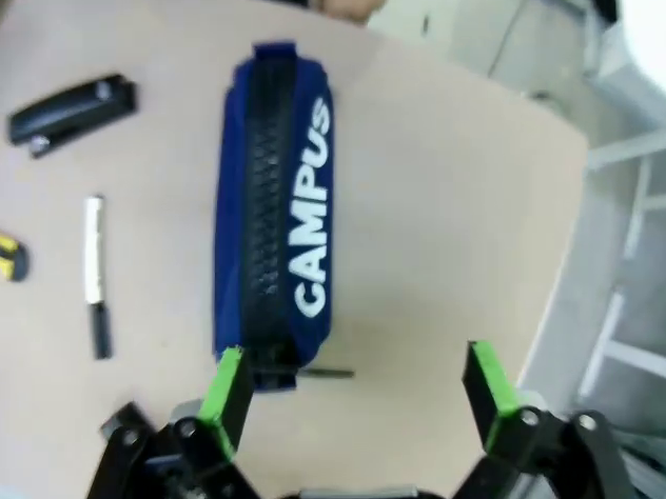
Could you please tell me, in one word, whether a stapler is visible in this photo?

Yes

Tell me the distance from the camera to the navy pouch at (274,208).

8.2 inches

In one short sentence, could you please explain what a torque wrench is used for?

A torque wrench is used to tighten bolts or nuts to a specific torque.

Depth to the spot at (320,384), please.

11.4 inches

Along the viewing direction, how far away is the spot at (78,230)?

11.1 inches

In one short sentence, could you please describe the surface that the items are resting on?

The items are resting on a plain, light beige tabletop.

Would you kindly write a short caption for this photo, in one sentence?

A robotic gripper with green-tipped fingers hovers over a blue pencil case and some stationery.

